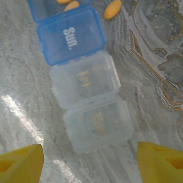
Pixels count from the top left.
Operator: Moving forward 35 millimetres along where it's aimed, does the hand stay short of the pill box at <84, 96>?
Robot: no
